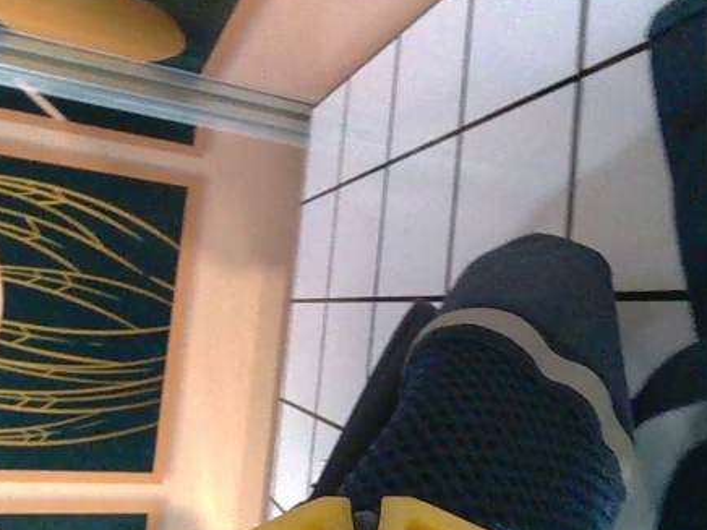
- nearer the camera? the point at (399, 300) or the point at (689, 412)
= point at (689, 412)
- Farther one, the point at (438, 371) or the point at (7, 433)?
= point at (7, 433)
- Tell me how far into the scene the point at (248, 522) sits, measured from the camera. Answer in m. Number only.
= 0.695
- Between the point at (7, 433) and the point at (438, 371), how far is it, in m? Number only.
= 0.611
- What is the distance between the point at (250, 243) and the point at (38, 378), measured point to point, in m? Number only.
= 0.255
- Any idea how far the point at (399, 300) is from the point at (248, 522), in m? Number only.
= 0.400
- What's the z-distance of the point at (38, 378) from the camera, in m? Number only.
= 0.627
